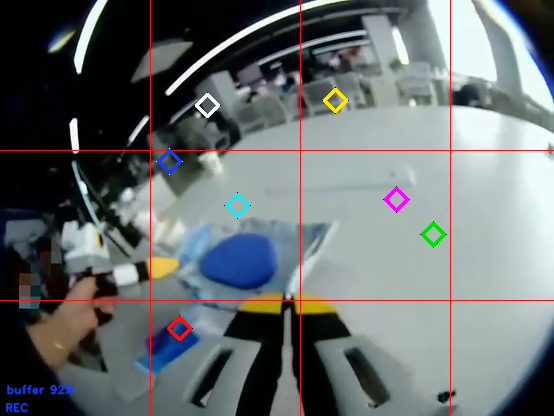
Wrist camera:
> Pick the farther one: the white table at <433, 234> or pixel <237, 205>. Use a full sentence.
Between pixel <237, 205> and the white table at <433, 234>, the one that lies farther from the camera is pixel <237, 205>.
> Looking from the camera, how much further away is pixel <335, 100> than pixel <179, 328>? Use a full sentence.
The depth of pixel <335, 100> exceeds that of pixel <179, 328> by 61.6 in.
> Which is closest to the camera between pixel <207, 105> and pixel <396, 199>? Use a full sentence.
Comparing how far pixel <207, 105> and pixel <396, 199> are from the camera, the nearer is pixel <396, 199>.
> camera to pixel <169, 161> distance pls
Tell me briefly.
From the lens, pixel <169, 161> is about 170.3 in away.
